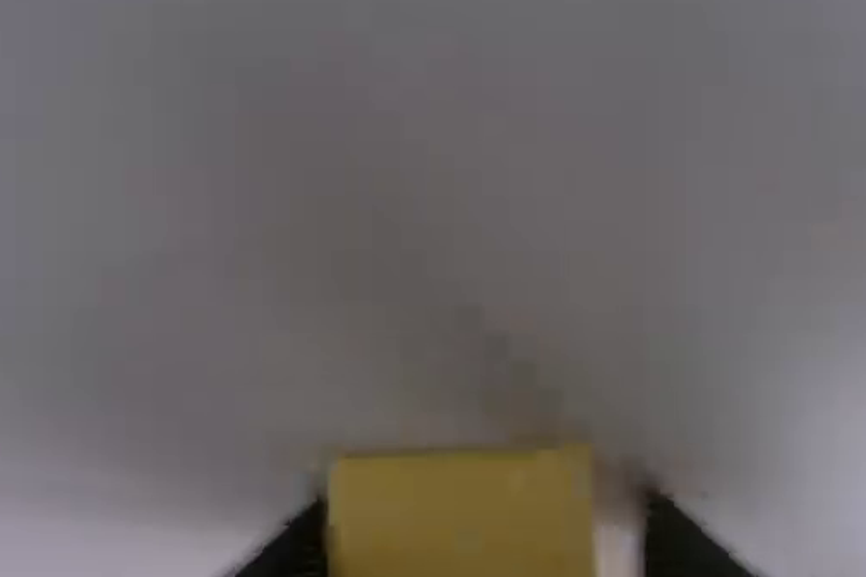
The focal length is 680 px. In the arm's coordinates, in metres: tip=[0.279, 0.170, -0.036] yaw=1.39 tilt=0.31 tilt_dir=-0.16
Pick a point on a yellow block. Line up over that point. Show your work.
Yellow block: pixel (463, 546)
Going straight down, the gripper lands at: (488, 532)
Offset right in the picture ≈ -0.003 m
Offset up in the picture ≈ 0.012 m (as if seen from straight overhead; perspective puts the point's pixel below the landing spot)
Picture right, in the arm's axes = (cos(yaw), sin(yaw)) = (cos(1.39), sin(1.39)) = (0.180, 0.984)
Picture up, in the arm's axes = (-sin(yaw), cos(yaw)) = (-0.984, 0.180)
Move = offset right * picture right + offset up * picture up = -0.003 * (0.180, 0.984) + 0.012 * (-0.984, 0.180) = (-0.012, -0.001) m
New position = tip + move = (0.279, 0.170) + (-0.012, -0.001) = (0.267, 0.169) m
Distance to move = sqrt((-0.012)^2 + (-0.001)^2) = 0.012 m
Lined up already (within 0.02 m)? 0.012 < 0.02, so yes
